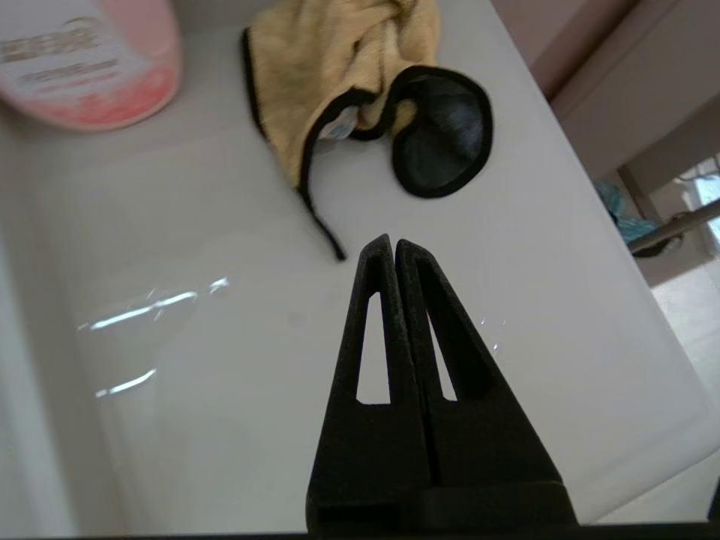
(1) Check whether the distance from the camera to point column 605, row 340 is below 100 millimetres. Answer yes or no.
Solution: No.
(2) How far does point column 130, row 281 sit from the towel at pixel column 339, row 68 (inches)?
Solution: 7.3 inches.
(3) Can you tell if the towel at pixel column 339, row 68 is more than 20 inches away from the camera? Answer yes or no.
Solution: No.
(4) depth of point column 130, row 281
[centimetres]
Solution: 28.3 centimetres.
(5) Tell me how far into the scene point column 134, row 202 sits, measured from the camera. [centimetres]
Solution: 29.9 centimetres.
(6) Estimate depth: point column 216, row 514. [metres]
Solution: 0.250 metres.
